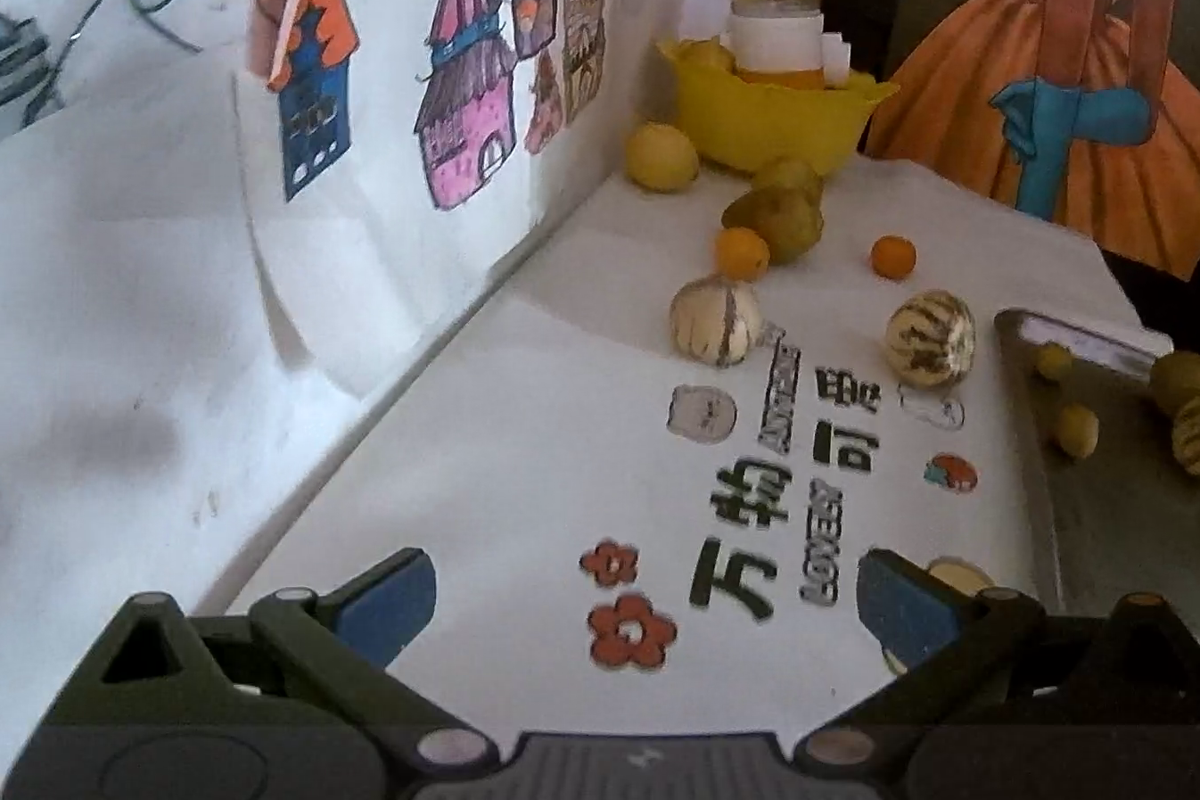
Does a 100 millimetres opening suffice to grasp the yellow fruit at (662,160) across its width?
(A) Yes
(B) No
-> A
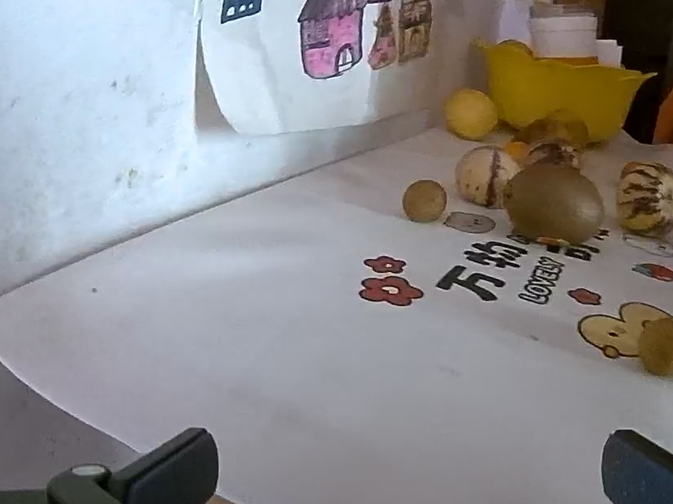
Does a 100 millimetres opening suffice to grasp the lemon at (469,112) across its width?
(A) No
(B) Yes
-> B
